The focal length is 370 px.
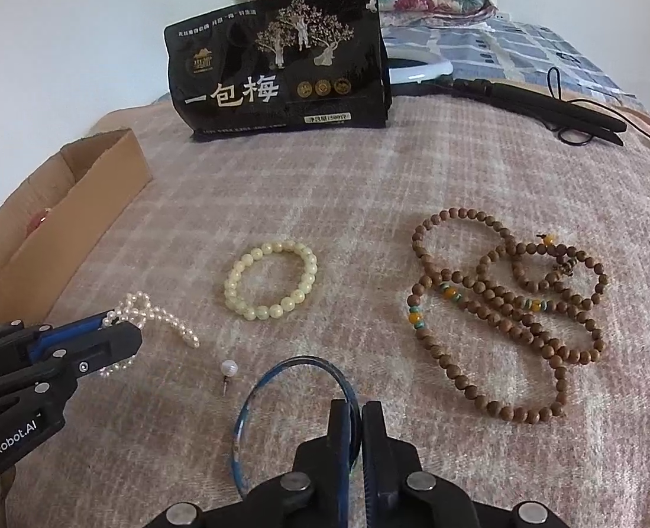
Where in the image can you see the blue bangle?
(284, 365)

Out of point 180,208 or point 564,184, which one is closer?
point 564,184

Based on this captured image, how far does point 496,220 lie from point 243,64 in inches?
11.47

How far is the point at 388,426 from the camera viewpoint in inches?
5.68

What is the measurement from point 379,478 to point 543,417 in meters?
0.103

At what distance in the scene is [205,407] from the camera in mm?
165

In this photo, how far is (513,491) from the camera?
0.112 m

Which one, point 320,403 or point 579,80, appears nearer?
point 320,403

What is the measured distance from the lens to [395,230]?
230mm

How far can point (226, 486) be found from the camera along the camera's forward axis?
0.135 m

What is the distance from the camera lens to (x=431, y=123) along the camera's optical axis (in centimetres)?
33.8

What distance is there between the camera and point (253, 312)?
0.198m

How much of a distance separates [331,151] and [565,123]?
262mm

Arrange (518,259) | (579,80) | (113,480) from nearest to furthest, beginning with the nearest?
(113,480)
(518,259)
(579,80)

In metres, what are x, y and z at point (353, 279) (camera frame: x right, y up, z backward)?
(0.016, -0.009, -0.206)

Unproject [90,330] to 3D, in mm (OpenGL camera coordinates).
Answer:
(-123, -30, -158)

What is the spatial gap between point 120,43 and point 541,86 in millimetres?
797

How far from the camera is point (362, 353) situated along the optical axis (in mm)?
172
